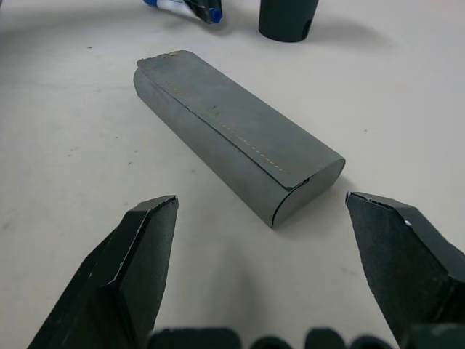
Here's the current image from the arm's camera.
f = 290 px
Depth-wise, which is further back, the grey case or the blue cap near (215, 14)? Use a full sentence.
Of the pair the grey case and the blue cap near (215, 14), the one farther out is the blue cap.
How wide should I open the fingers to get around the grey case? Use a full sentence.
The grey case has a width of 5.0 centimetres.
Estimate the true distance between the blue cap near (215, 14) and the grey case near (272, 163). Use a full sentence.
The blue cap near (215, 14) and the grey case near (272, 163) are 20.2 centimetres apart.
